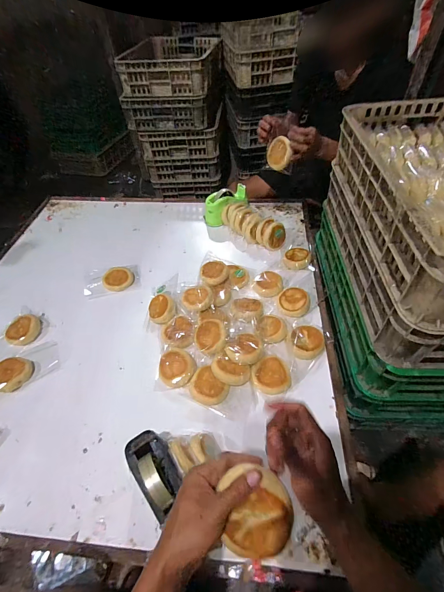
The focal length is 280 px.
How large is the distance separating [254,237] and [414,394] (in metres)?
0.669

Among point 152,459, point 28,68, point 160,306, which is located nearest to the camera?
point 152,459

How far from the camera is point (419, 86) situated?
4.129 ft

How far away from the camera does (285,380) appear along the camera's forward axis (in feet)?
2.221

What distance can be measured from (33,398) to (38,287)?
41.8 centimetres

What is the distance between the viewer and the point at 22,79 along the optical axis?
120.7 cm

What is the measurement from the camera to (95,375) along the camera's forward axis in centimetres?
75.5

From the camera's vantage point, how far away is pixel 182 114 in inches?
54.88

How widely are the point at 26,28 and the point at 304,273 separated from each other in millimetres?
1454

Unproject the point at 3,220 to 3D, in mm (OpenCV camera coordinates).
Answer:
(-1102, -378, 1412)

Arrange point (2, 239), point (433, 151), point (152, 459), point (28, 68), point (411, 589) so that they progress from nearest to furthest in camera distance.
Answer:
point (411, 589), point (152, 459), point (433, 151), point (28, 68), point (2, 239)

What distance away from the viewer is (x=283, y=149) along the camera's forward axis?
0.898m

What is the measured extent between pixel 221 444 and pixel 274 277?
0.506 meters

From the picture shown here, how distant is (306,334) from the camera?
760mm

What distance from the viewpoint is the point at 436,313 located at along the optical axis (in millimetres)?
426

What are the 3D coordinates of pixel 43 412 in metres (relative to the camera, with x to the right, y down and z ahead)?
(-0.450, 0.295, 0.706)

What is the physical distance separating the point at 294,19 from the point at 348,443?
5.001 ft

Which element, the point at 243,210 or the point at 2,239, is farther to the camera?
the point at 2,239

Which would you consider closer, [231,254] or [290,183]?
[231,254]

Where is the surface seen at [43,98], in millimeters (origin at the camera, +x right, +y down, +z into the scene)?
(-815, -905, 1282)

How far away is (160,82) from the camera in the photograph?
1307 mm

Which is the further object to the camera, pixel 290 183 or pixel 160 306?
pixel 290 183

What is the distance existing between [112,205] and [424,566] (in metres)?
1.425
